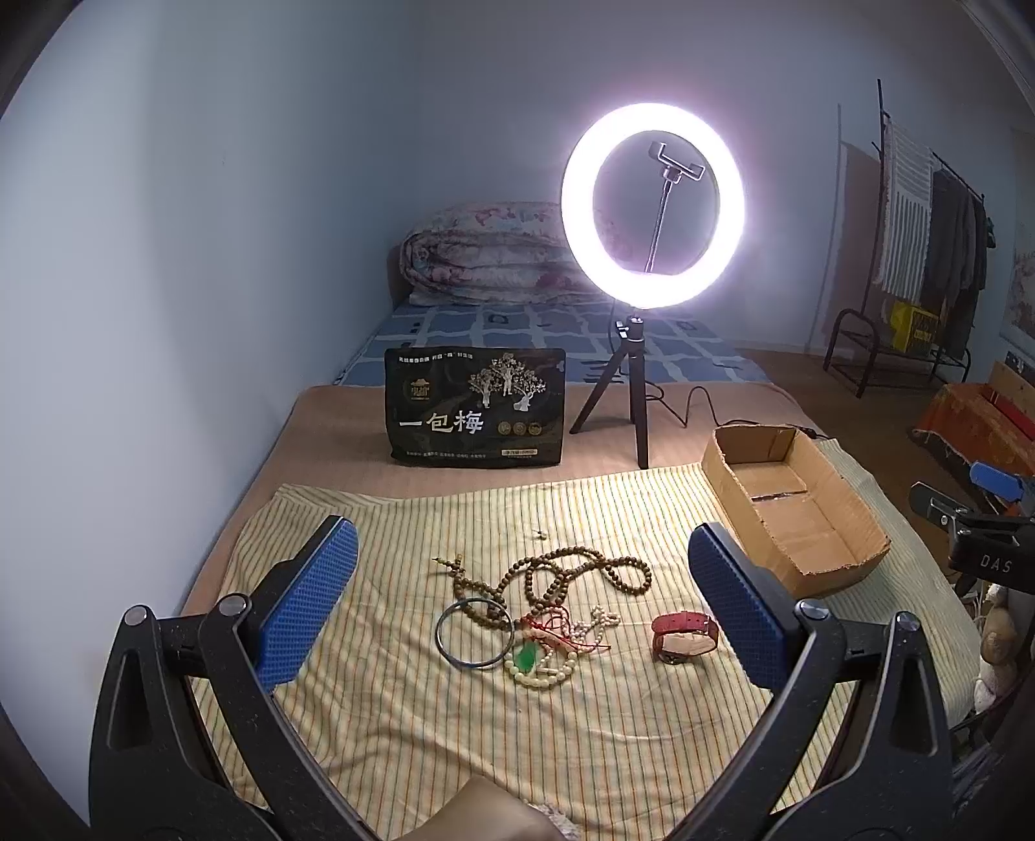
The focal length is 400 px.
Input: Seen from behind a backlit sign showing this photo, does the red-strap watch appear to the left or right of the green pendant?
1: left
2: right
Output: 1
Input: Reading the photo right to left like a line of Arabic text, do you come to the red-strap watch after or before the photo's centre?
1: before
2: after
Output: 1
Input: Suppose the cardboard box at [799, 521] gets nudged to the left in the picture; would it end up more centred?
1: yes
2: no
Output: 1
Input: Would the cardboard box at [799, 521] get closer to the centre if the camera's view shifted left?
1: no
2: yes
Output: 1
